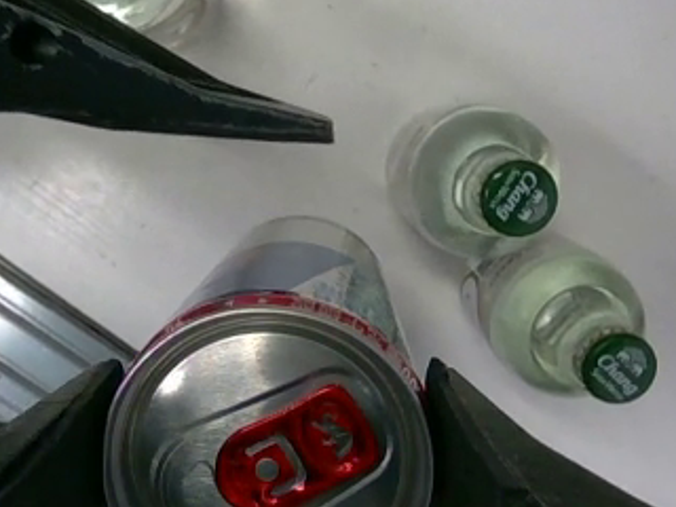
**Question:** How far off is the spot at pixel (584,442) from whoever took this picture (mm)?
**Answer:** 488

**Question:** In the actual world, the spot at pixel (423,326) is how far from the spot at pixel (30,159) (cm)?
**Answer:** 23.6

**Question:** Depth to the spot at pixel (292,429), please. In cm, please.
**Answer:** 12.5

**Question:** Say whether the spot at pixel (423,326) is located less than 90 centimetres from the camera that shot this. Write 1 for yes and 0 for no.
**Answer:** 1

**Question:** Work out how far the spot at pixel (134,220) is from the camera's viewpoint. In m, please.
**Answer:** 0.454

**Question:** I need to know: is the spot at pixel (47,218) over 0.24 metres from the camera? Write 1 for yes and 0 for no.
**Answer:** 1

